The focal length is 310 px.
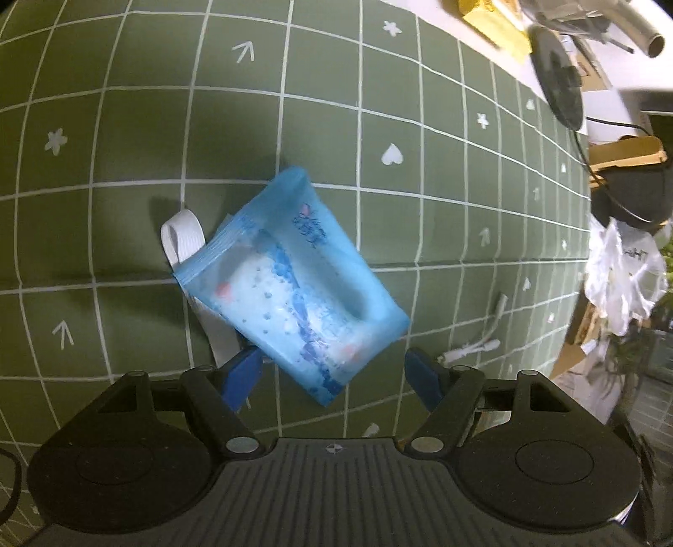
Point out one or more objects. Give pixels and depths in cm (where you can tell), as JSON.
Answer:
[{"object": "plastic pack", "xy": [295, 286], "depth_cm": 14.3}, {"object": "green checked tablecloth", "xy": [126, 126], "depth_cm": 10.7}, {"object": "short white cable", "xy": [461, 353]}, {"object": "white strap", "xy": [181, 236], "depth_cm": 12.5}]

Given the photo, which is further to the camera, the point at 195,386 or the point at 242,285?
the point at 242,285

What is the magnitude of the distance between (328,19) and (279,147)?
0.092 metres

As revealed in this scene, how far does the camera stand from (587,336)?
0.615 meters

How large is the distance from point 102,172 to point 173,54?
67mm

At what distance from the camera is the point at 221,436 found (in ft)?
0.206

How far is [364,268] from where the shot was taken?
165 mm

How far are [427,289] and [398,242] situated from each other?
0.142 feet

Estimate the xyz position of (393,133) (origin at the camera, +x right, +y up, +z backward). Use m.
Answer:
(0.036, 0.090, -0.173)

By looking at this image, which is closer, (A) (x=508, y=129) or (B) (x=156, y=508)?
(B) (x=156, y=508)

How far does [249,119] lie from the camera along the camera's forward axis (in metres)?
0.134

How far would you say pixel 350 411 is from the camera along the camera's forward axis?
198 millimetres

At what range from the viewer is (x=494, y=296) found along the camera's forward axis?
9.92 inches

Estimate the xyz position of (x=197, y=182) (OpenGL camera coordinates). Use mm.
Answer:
(-63, 45, -129)

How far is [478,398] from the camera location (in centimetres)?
7.9

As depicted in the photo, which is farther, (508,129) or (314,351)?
(508,129)

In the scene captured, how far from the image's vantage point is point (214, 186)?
0.133m

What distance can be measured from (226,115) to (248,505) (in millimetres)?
150
